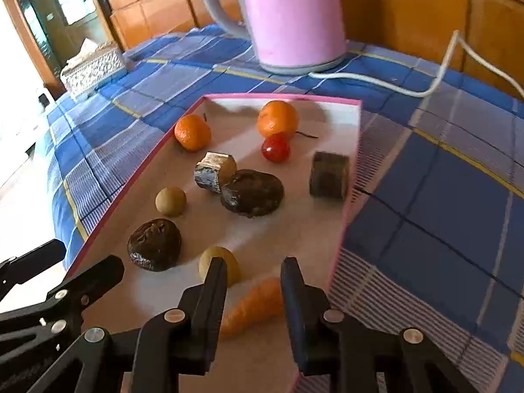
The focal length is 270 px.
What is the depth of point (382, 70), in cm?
31.9
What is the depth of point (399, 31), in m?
0.344
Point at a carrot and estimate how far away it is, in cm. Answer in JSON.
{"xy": [262, 303], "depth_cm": 14.3}
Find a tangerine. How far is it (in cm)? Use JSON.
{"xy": [192, 132], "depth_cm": 25.2}
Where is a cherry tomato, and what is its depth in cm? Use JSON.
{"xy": [275, 148], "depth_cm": 22.6}
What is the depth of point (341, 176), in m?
0.178
